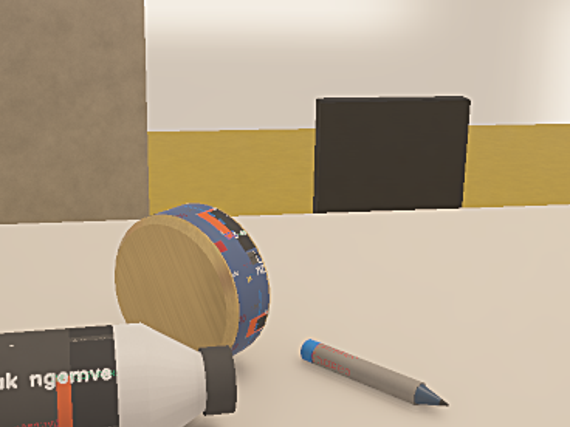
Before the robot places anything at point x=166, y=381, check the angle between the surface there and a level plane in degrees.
~63 degrees.
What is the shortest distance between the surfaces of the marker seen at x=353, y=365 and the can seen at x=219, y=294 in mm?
~27 millimetres.
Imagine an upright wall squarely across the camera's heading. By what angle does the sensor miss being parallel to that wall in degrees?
~17 degrees.
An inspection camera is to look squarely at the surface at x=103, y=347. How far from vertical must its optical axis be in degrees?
~22 degrees.
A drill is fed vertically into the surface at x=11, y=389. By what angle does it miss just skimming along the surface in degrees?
~36 degrees.
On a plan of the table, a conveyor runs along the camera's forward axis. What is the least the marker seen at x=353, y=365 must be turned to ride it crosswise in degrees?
~41 degrees.
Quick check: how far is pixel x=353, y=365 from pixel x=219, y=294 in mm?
~81 millimetres.
